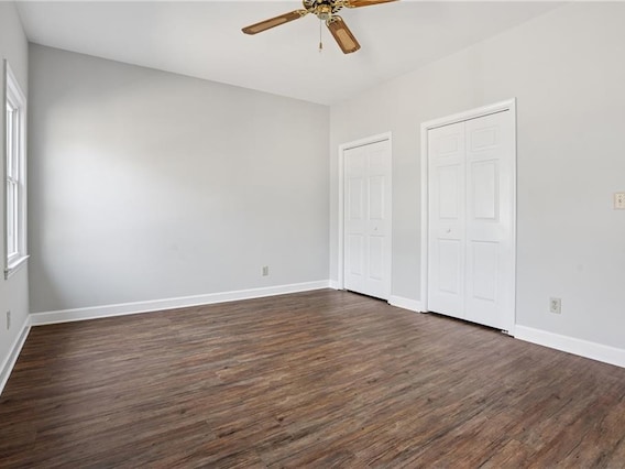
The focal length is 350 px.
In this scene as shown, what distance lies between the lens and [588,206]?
2.71 m

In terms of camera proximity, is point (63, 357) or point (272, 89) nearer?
point (63, 357)

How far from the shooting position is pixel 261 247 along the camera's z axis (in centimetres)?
478

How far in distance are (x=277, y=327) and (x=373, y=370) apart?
1.24 metres

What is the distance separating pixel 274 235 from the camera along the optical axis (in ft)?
16.1

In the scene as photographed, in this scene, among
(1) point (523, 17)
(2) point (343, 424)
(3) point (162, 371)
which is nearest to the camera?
(2) point (343, 424)

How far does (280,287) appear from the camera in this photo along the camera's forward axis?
493 cm

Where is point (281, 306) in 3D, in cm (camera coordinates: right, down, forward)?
(-38, 87, 423)

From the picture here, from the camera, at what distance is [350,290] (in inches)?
201

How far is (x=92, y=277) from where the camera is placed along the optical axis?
3.69 m

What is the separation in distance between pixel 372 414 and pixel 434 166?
2802 millimetres

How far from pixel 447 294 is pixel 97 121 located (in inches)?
162

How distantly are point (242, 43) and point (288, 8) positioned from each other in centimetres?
75

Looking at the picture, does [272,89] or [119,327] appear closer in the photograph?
[119,327]

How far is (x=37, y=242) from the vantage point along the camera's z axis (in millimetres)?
3434

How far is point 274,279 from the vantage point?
4896 millimetres

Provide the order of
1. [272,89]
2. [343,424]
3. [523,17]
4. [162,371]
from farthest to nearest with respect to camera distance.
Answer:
[272,89], [523,17], [162,371], [343,424]

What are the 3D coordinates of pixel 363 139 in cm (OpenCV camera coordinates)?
(69, -128, 474)

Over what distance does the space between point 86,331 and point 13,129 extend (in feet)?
6.27

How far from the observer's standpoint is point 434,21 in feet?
9.86

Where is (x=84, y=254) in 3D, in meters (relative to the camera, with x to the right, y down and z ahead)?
(-2.38, 0.21, 3.65)

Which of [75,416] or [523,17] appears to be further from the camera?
[523,17]

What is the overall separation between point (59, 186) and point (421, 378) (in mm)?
3765
